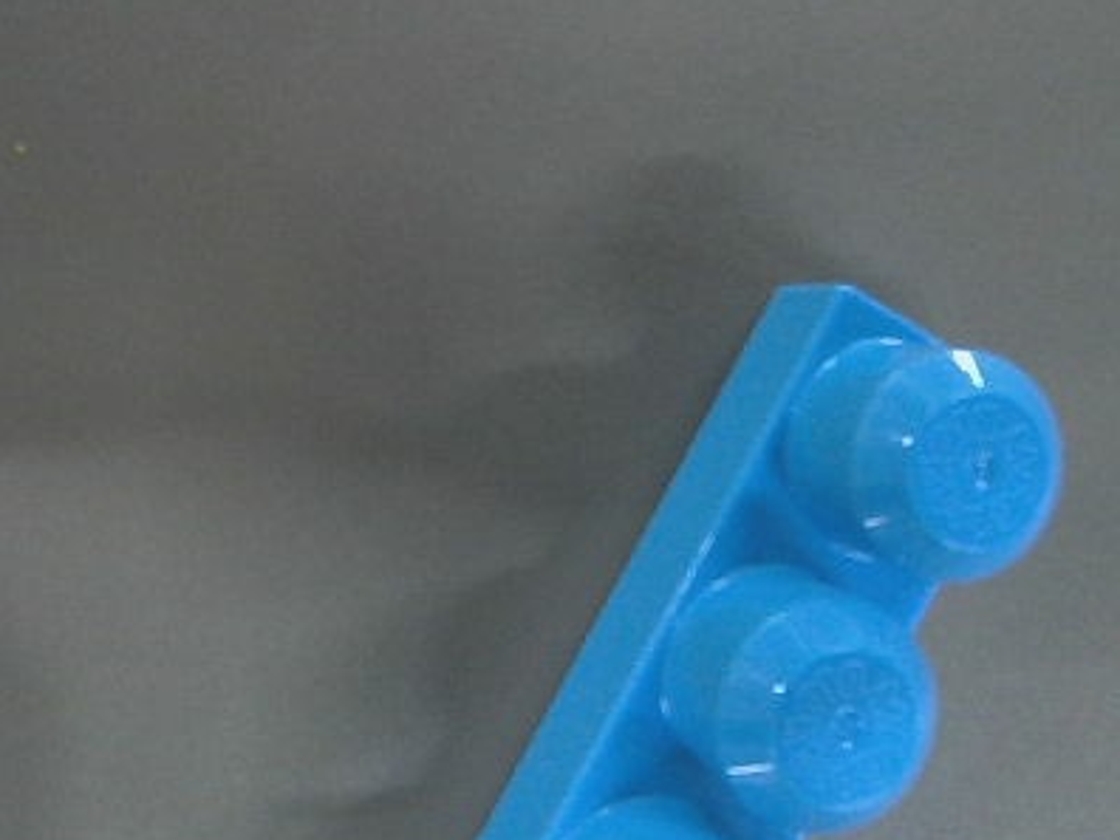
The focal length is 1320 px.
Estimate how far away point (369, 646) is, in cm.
17.7
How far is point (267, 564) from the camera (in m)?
0.17
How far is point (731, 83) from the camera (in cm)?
18.5
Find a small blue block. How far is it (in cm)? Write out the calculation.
Pixel: (742, 714)
Edge pixels: (599, 614), (910, 782)
Apparent span = √((910 - 599)² + (782 - 614)²) = 353 px
True span ≈ 4.3 cm
Distance = focal length × true span / apparent span = 1320 × 4.3 / 353 = 16.1 cm
